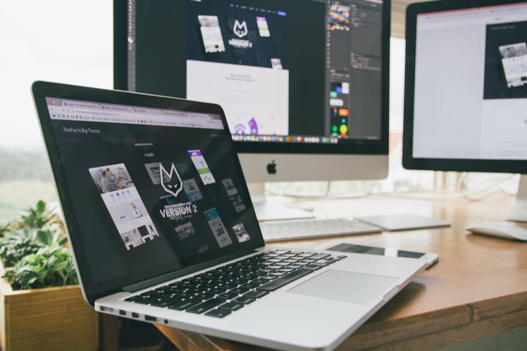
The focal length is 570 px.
The distance between the lens and the laptop screen @ 148,188 is 27.1 inches.
As the crow flies, the keyboard key @ 285,279 to the white keyboard @ 313,229 is 15.2 inches.
Looking through the camera, the laptop keyboard @ 235,282 is about 24.7 inches away.
From the lens, the white keyboard @ 313,229 is about 39.9 inches away.
The depth of the keyboard key @ 285,279 is 25.0 inches.
Seen from the camera, the spot at pixel 355,116 lies at a depth of 48.8 inches.
The spot at pixel 472,78 and the spot at pixel 135,231 differ in depth, and the closer of them is the spot at pixel 135,231.
The distance between the camera and the monitor stand @ 272,208 comes out to 50.6 inches.
